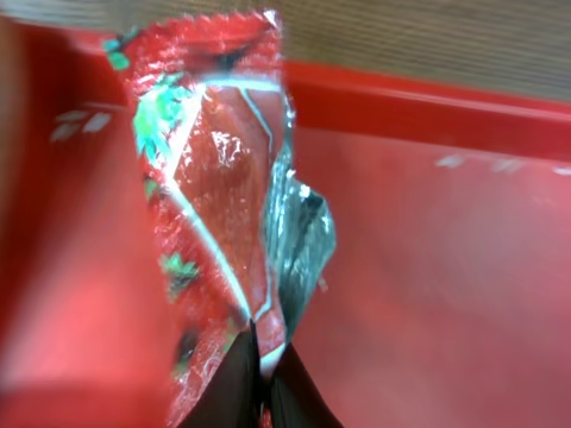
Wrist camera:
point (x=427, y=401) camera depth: 14.4 cm
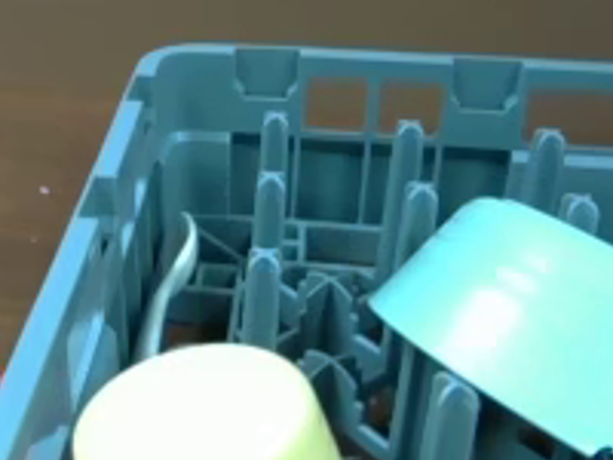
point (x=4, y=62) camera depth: 64.1 cm
